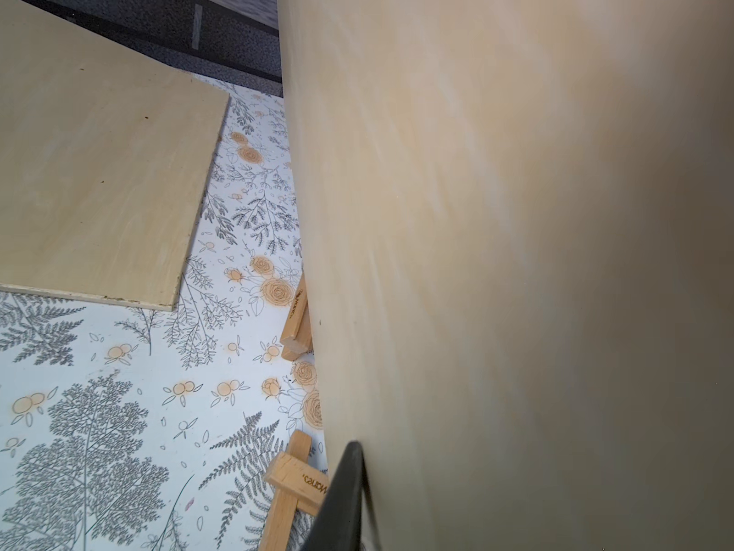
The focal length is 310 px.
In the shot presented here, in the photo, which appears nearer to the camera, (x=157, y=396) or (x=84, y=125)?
(x=157, y=396)

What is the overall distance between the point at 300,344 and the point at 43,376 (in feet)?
0.655

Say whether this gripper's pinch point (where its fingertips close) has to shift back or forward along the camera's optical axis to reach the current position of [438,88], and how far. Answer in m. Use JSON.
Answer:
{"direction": "back", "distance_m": 0.043}

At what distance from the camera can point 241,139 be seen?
546 millimetres

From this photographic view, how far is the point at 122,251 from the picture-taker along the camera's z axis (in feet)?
1.102

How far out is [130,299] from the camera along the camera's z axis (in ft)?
1.030

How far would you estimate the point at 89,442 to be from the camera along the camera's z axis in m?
0.248

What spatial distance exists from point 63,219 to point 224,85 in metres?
0.408

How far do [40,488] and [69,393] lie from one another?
0.199ft

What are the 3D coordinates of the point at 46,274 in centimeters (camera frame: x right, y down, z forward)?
(-28.6, -0.1, 29.5)

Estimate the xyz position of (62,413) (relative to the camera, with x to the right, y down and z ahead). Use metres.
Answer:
(-0.233, 0.098, 0.251)

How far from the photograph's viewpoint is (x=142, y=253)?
346 mm

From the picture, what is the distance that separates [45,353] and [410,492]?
336 millimetres

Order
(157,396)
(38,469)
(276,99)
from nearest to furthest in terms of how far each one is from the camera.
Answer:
(38,469), (157,396), (276,99)

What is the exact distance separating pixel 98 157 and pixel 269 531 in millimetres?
423

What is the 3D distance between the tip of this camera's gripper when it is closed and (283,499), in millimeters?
212

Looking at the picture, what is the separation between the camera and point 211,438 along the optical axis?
28.5 cm

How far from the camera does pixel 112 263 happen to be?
0.325 meters

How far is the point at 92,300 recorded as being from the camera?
29.9 cm

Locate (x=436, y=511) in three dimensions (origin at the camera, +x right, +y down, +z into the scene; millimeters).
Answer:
(14, 44, 60)

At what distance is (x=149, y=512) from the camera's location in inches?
9.52

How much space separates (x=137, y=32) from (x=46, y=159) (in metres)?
0.357

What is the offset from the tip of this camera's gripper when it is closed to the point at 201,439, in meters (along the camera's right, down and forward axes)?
(-0.153, 0.084, 0.187)

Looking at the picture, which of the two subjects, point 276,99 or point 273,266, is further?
point 276,99

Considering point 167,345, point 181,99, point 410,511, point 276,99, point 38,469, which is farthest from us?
point 276,99

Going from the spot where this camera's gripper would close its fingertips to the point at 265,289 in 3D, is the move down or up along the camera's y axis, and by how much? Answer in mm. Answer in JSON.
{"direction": "up", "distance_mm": 35}

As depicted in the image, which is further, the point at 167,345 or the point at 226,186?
the point at 226,186
